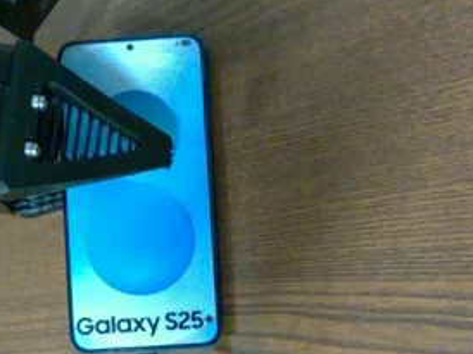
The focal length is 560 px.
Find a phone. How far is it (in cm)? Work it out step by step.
Position in the image: (140, 218)
Edges: (67, 197), (213, 189)
Span in the image = √((213 - 67)² + (197 - 189)²) = 146 px
True span ≈ 7.6 cm
Distance = focal length · true span / span in the image = 560 · 7.6 / 146 = 29.2 cm
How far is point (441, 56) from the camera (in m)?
0.21
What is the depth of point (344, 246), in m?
0.24
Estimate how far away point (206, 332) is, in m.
0.28
